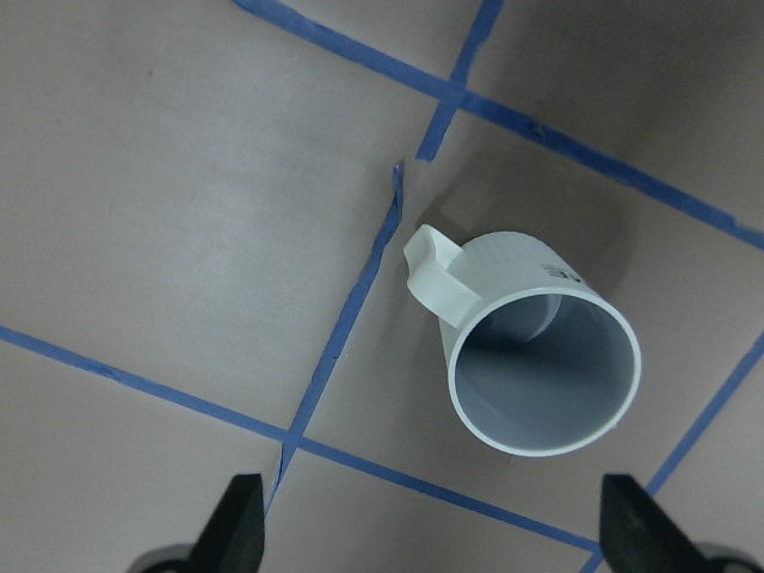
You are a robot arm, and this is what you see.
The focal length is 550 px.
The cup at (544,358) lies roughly 174 mm from the fingertips.
